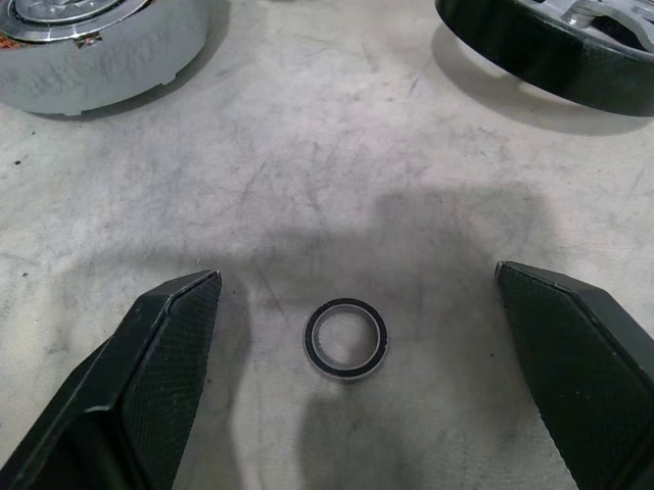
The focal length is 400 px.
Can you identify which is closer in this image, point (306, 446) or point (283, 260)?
point (306, 446)

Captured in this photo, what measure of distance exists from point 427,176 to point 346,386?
0.064 metres

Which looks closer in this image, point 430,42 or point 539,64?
point 539,64

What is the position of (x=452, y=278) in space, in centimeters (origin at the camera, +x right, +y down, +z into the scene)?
(3.3, 0.8, 10.2)

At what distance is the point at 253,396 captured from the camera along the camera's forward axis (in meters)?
0.091

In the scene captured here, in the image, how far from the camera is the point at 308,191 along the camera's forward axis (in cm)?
11.7

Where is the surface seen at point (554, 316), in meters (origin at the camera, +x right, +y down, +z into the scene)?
(0.044, 0.014, 0.076)

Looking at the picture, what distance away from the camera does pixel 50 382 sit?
9.1 centimetres

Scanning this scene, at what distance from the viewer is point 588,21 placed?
12.2 cm

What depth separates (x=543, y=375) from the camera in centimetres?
7.9

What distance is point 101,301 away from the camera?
0.334 ft

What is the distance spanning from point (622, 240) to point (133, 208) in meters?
0.135

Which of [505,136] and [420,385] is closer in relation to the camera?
[420,385]

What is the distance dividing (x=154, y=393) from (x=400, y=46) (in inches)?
5.49

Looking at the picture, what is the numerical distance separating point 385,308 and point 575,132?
0.278 feet

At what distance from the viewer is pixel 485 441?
0.274 ft

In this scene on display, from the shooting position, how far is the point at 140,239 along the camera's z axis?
0.365 feet
